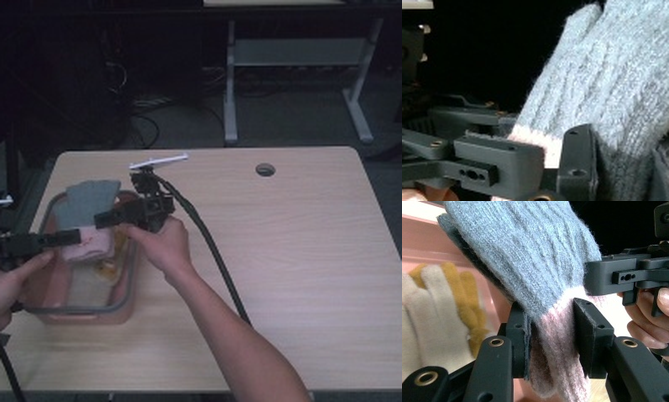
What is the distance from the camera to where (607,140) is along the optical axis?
0.092 meters

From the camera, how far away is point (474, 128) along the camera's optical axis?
197 millimetres

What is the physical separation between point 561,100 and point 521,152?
27 mm

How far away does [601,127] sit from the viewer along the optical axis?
96 millimetres

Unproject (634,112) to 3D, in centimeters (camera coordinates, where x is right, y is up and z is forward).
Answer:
(2.8, -0.3, 8.9)

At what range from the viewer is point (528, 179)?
0.442ft

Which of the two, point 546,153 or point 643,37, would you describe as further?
point 546,153

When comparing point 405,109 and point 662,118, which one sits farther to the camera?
point 405,109

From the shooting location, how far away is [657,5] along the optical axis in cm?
10.4

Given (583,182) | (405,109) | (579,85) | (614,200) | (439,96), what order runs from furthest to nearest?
(439,96), (405,109), (579,85), (614,200), (583,182)

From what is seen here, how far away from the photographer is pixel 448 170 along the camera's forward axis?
0.481 ft

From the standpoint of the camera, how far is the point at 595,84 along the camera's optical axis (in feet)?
0.357

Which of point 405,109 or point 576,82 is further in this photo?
point 405,109

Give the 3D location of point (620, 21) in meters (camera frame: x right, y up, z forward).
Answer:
(0.032, 0.029, 0.120)

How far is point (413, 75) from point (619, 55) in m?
0.157

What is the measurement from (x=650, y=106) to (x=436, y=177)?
0.103 meters

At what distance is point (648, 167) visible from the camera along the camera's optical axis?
87mm

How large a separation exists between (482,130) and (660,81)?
0.130m

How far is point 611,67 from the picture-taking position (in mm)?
104

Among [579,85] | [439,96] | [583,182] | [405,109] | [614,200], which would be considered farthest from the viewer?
[439,96]

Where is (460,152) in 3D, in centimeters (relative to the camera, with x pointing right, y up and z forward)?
(-3.2, -2.3, 14.8)

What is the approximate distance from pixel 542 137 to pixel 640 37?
56mm

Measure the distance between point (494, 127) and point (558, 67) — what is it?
0.070m
